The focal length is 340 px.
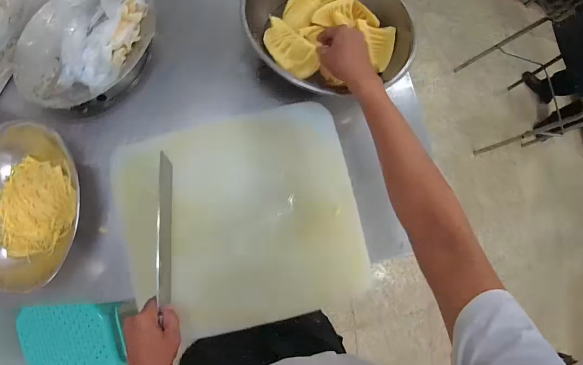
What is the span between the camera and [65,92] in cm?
50.0

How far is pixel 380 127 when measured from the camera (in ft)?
1.33

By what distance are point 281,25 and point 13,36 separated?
53.7cm

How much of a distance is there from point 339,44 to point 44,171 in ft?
1.74

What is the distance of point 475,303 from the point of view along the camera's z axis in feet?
0.80

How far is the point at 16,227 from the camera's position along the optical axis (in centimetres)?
44.9

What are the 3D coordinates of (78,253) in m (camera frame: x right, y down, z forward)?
(-0.385, 0.123, 0.511)

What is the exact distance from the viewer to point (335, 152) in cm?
56.1

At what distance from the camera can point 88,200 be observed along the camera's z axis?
51.2cm

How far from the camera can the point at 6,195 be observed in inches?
17.49

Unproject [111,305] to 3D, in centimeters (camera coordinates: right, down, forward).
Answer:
(-46.8, 31.9, 74.4)

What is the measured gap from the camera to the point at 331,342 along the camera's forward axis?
2.026ft

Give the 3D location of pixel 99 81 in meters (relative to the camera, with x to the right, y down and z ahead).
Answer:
(-0.324, -0.185, 0.494)

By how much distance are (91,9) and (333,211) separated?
61.1cm

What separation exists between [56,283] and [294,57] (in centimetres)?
62.1

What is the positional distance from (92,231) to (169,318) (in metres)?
0.25

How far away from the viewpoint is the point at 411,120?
2.307 feet

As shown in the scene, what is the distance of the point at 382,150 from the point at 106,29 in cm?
53.0
